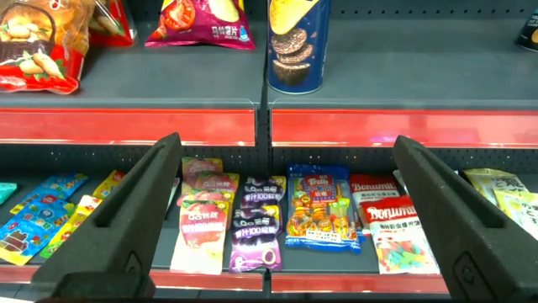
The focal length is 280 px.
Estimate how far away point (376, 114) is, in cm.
29.4
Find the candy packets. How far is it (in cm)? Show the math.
Location: (319, 206)
Endpoints: (288, 207), (353, 209)
Span in pixels = sqrt((353 - 288)**2 + (209 - 207)**2) = 65 px
Physical span ~ 15.5 cm
Depth = focal length * physical span / span in pixels = 280 * 15.5 / 65 = 66.8 cm
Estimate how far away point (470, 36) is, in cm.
45.0
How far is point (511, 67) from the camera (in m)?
0.37
